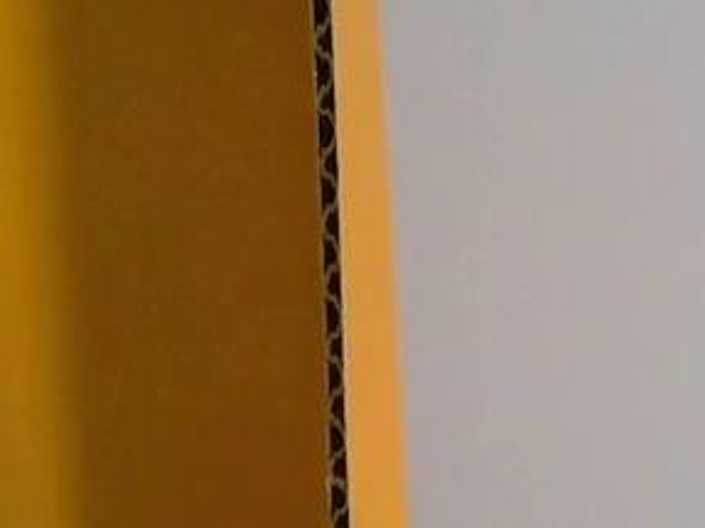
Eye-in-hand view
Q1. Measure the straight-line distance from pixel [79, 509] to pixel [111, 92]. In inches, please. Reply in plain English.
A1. I'd say 2.8 in.

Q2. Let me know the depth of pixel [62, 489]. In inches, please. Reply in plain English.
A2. The camera is 6.2 in from pixel [62, 489].

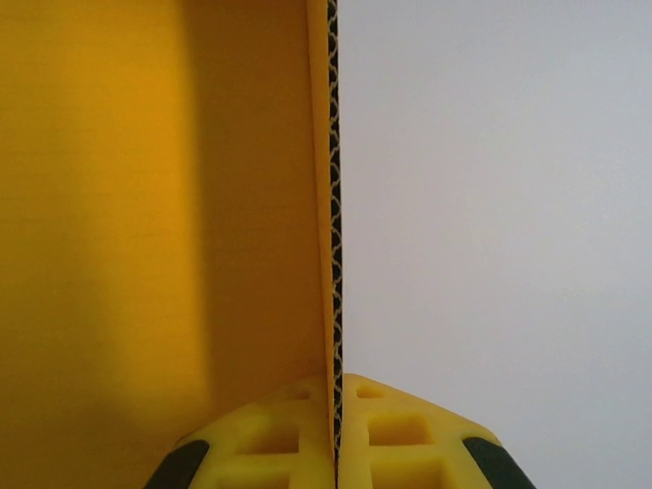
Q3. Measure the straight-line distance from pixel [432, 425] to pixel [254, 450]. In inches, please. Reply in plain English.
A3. I'd say 1.2 in.

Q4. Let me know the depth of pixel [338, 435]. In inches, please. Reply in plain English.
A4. The camera is 2.6 in from pixel [338, 435].

